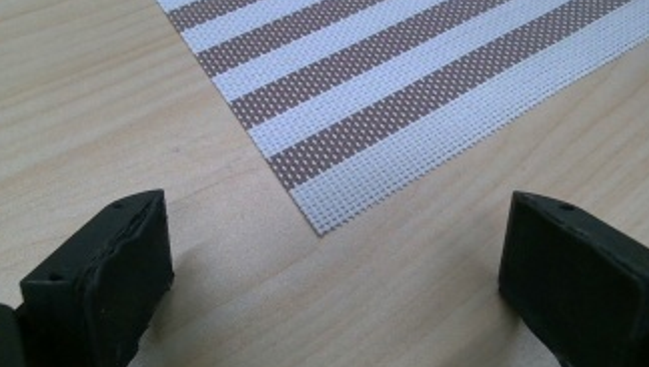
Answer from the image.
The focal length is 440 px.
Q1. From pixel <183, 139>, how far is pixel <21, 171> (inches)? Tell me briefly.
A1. Approximately 1.7 inches.

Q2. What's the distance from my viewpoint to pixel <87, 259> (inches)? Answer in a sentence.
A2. Its depth is about 2.5 inches.

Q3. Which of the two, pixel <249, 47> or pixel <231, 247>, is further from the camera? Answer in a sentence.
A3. Pixel <249, 47> is deeper.

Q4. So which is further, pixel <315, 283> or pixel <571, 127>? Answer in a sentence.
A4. I think pixel <571, 127>.

